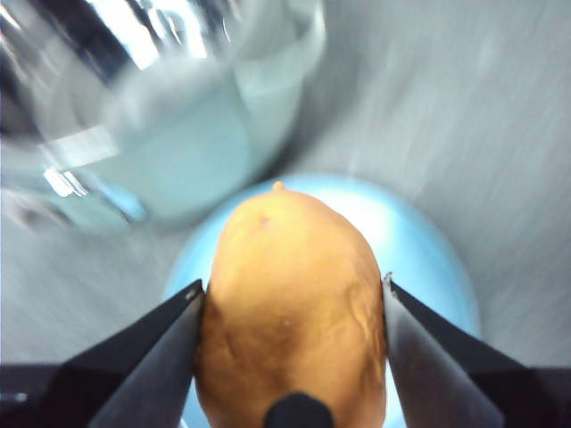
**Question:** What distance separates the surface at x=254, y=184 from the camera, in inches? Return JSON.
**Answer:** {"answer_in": 12.1}

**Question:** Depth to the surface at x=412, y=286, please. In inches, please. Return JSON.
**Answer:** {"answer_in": 10.4}

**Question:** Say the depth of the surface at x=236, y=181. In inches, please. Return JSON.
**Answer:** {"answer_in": 11.2}

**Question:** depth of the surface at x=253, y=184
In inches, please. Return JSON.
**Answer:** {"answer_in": 12.0}

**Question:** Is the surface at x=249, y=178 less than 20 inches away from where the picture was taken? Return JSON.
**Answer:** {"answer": true}

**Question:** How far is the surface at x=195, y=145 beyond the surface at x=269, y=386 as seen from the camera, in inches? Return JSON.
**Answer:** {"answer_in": 5.2}

